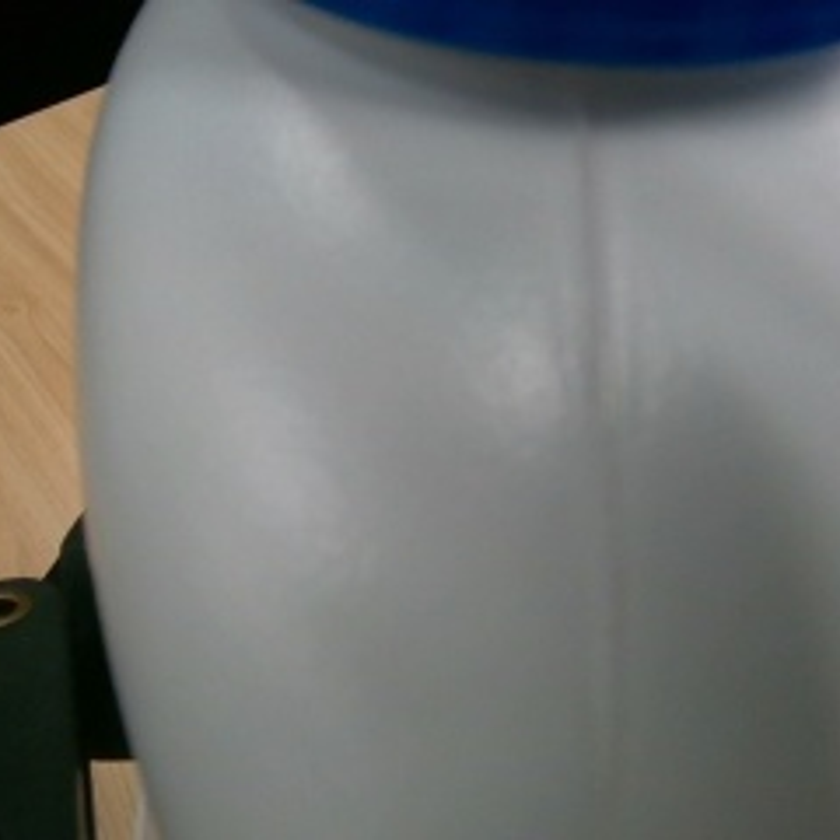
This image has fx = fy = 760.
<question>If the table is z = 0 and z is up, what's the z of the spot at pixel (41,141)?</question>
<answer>It's 0.0 cm up.</answer>
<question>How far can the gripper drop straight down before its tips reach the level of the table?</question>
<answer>The tips are 19.0 cm up.</answer>
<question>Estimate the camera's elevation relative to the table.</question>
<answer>The camera is at 28.5 cm.</answer>
